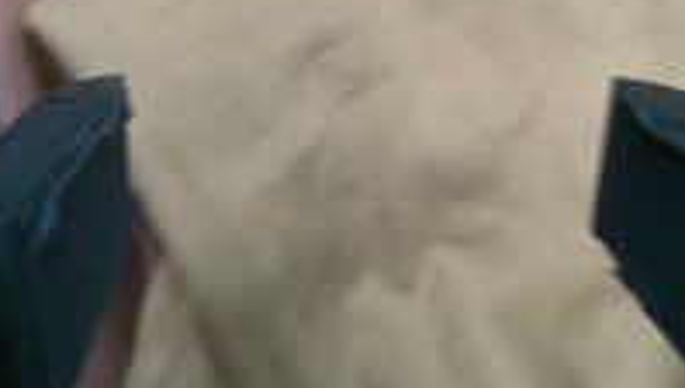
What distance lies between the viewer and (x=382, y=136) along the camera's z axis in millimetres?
162

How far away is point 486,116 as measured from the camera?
16.8 centimetres

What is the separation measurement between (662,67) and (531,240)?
55mm

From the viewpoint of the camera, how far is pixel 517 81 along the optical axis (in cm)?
17.1

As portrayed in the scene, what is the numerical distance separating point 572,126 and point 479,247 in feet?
0.119

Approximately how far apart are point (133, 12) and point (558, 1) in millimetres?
98

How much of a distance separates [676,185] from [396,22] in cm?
9.2

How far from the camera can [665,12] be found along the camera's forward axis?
0.180m

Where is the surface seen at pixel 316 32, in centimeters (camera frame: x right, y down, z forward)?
(-0.6, -3.5, 16.3)

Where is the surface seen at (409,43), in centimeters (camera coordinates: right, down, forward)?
(1.5, -3.4, 16.7)

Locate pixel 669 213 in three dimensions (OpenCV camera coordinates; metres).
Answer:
(0.038, 0.002, 0.089)

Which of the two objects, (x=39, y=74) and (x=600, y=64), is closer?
(x=39, y=74)

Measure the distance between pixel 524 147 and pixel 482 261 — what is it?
0.028 meters

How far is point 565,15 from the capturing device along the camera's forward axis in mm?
175

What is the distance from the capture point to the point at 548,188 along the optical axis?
0.167 metres

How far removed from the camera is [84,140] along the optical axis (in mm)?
83

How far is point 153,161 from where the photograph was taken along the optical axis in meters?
0.154

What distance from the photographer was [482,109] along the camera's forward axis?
6.62 inches

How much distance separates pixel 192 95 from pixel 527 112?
0.075 metres
